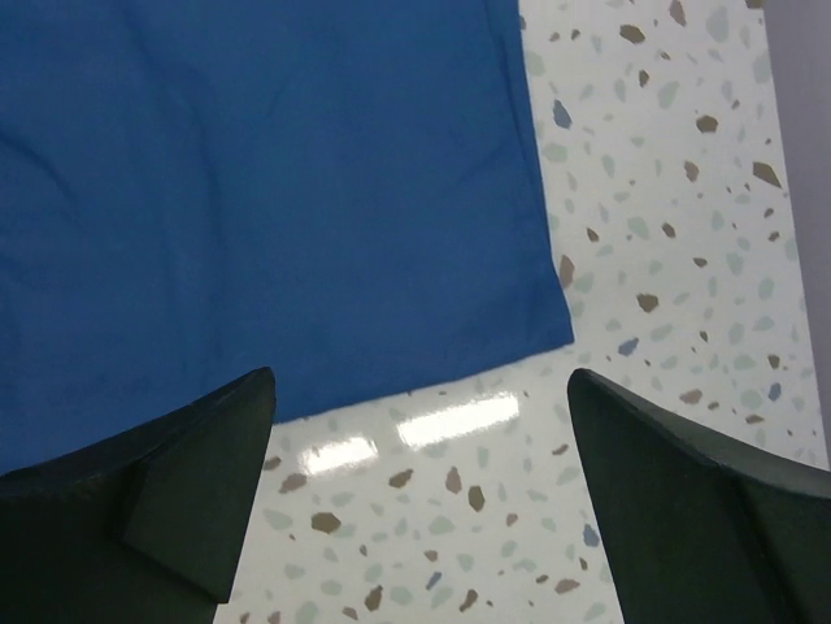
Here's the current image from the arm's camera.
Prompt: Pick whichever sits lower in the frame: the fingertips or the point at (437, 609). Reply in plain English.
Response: The point at (437, 609) is lower in the frame.

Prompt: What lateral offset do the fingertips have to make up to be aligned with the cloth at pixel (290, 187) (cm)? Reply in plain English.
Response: The off-center distance of the cloth from the gripper centerline is 8.9 centimetres to the left.

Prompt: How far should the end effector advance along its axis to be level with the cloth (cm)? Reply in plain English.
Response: The cloth lies ahead of the gripper tips, along the gripper axis, by 20.2 centimetres.

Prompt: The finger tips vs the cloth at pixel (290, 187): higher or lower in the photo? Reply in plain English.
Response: In the photo, the finger tips appear lower than the cloth at pixel (290, 187).

